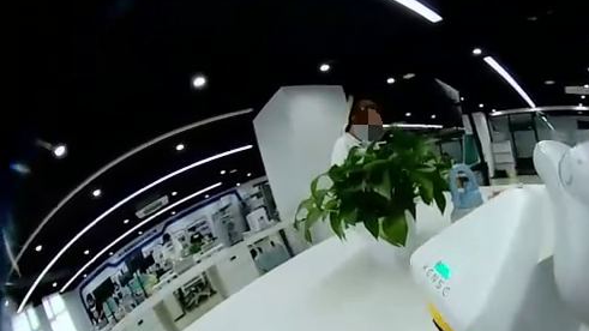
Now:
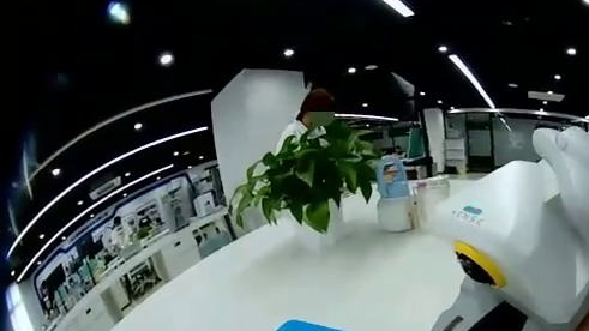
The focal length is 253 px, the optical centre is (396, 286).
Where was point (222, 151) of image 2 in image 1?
[270, 168]
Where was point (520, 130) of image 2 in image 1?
[562, 127]
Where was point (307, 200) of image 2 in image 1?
[381, 213]
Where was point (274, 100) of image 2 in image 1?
[317, 114]
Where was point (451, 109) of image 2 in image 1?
[493, 112]
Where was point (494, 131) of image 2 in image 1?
[538, 131]
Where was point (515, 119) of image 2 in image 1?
[556, 116]
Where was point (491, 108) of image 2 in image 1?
[531, 107]
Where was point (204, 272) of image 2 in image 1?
[267, 288]
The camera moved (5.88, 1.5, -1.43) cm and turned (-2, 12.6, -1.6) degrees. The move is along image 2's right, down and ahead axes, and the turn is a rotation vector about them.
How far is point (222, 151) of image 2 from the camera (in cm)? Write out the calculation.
Match in image 1: (270, 168)
Lens distortion: too large to triangulate
Estimated depth ≈ 225.2 cm
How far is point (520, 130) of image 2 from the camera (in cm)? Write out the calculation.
Match in image 1: (562, 127)
Lens distortion: too large to triangulate
Estimated depth ≈ 440.2 cm
